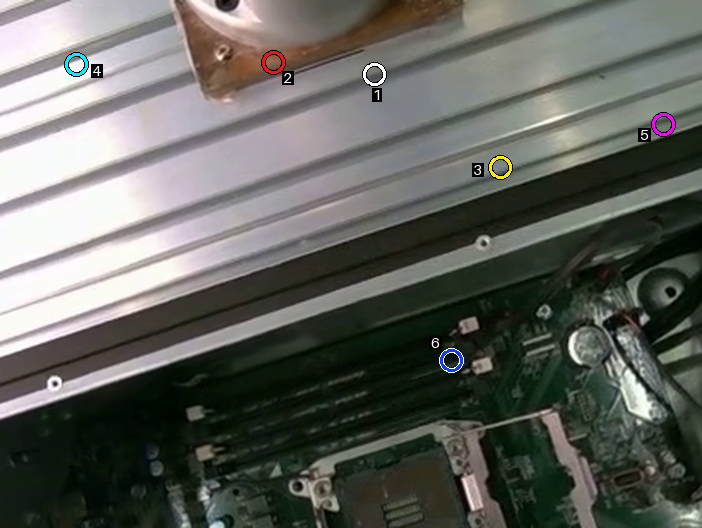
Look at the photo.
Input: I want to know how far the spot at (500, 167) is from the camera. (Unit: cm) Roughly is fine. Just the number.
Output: 39
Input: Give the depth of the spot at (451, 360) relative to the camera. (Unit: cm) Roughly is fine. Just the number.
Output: 34
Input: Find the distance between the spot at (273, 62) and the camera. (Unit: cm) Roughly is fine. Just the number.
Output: 40
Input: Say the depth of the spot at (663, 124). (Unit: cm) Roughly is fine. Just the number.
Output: 38
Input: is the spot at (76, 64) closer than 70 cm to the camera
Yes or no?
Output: Yes
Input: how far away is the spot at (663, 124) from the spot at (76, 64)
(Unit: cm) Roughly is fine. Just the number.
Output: 34
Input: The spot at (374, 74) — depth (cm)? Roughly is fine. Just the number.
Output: 41
